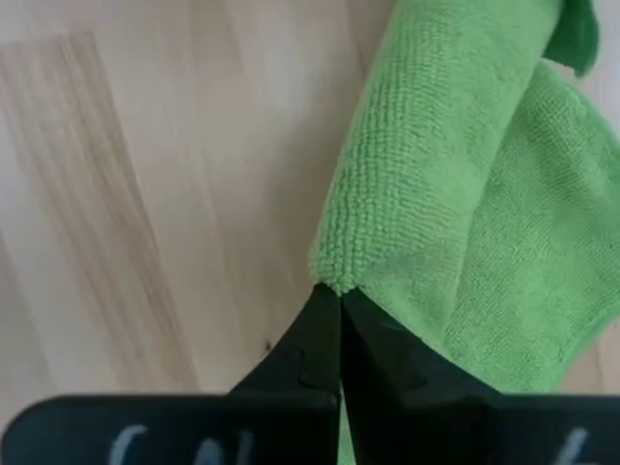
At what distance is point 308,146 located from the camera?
0.164 m

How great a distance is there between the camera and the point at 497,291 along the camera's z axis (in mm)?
177

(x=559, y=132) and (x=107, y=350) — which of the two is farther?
(x=559, y=132)

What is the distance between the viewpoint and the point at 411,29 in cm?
13.1

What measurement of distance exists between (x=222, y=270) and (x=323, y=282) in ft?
0.220

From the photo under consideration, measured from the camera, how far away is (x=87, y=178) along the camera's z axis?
14.4cm

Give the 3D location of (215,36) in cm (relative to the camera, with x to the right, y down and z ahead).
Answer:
(-3.4, -7.1, 15.2)

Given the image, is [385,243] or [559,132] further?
[559,132]

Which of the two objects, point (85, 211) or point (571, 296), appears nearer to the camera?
point (85, 211)

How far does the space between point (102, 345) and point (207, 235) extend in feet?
0.176

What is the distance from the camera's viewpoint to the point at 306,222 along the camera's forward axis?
0.545 ft

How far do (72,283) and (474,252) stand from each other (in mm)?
154

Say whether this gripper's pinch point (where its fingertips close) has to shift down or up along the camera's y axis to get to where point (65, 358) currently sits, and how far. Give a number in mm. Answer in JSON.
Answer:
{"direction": "down", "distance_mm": 25}

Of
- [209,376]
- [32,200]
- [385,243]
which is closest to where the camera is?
[385,243]

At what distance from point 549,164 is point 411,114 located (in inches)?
3.61

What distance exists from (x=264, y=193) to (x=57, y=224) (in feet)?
0.237

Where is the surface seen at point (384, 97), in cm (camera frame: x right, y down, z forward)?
(2.2, -4.0, 12.4)

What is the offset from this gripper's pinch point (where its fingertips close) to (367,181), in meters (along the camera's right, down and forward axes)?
(0.006, -0.033, 0.005)

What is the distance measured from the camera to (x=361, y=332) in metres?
0.078

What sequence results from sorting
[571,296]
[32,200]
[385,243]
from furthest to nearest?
[571,296], [32,200], [385,243]

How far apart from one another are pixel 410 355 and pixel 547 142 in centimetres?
14.9

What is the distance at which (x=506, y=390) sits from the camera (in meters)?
0.185

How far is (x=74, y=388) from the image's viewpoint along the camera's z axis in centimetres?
14.7

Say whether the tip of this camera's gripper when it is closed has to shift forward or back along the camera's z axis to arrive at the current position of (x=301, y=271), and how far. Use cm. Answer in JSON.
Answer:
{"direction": "forward", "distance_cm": 5.8}

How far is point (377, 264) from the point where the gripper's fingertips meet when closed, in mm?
13

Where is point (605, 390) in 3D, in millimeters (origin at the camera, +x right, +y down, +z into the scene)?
(152, 82, 216)

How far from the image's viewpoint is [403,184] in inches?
4.63
